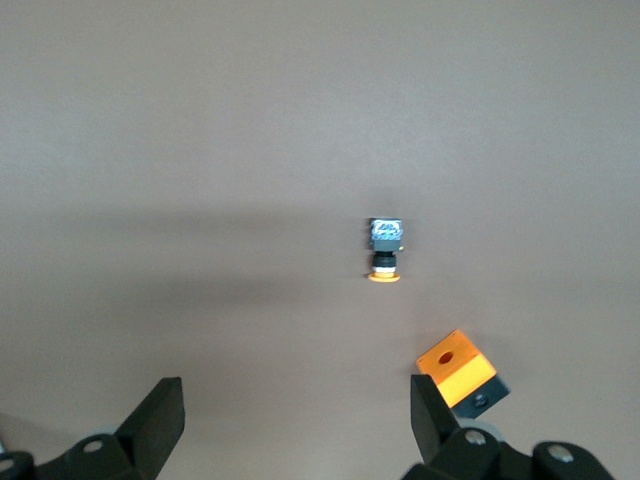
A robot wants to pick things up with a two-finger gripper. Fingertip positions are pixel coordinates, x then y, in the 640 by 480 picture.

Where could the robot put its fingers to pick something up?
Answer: [[362, 234], [406, 233]]

